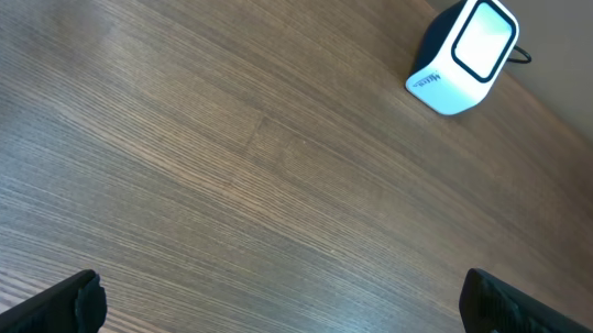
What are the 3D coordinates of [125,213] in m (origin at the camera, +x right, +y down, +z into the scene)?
(-0.148, 0.041, 0.303)

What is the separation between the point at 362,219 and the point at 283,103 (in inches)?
6.23

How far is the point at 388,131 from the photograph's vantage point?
17.47 inches

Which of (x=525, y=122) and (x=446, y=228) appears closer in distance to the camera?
(x=446, y=228)

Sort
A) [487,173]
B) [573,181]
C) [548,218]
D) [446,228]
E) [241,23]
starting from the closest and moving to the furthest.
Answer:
[241,23] → [446,228] → [487,173] → [548,218] → [573,181]

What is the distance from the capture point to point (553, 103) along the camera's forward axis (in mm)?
603

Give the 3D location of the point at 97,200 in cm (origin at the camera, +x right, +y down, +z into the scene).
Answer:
(-16.8, 2.9, 29.5)

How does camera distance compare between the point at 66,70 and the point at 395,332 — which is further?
the point at 395,332

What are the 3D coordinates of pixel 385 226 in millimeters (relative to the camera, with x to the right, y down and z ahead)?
(104, 71, 424)

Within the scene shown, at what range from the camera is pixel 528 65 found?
0.55m

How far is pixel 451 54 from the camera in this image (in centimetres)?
41.6

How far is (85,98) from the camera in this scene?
30.0 cm

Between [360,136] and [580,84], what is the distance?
390 mm

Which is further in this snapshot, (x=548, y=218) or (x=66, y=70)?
(x=548, y=218)

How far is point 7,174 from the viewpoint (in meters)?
0.27

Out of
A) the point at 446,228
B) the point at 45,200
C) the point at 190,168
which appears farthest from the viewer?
the point at 446,228

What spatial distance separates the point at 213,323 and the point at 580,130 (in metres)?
0.68

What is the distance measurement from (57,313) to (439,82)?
44.4 centimetres

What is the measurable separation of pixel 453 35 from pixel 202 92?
0.955 feet

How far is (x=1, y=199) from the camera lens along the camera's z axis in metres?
0.27

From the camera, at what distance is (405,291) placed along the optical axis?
1.396 ft

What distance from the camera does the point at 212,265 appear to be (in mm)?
330

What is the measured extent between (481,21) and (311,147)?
9.85 inches
